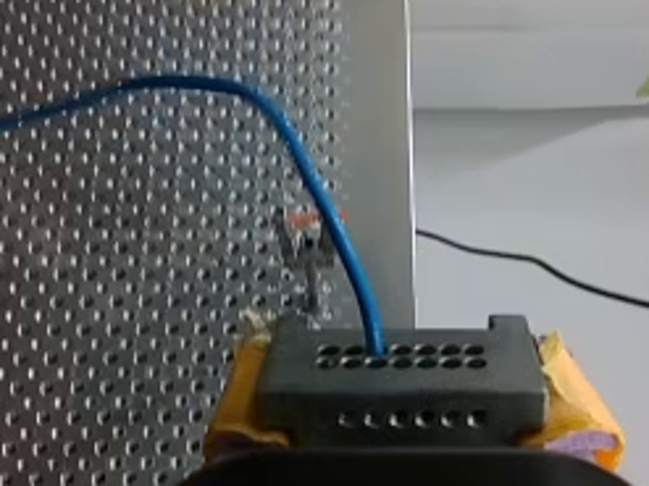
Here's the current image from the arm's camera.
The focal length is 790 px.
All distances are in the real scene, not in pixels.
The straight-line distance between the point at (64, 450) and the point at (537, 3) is 90.1 cm.
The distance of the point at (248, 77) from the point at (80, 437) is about 29.2 cm.
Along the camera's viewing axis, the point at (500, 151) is 138.5 cm out.
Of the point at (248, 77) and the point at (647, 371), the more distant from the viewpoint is the point at (647, 371).
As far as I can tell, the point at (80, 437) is 54.4 cm from the camera.
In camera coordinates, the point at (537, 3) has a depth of 113.1 cm.
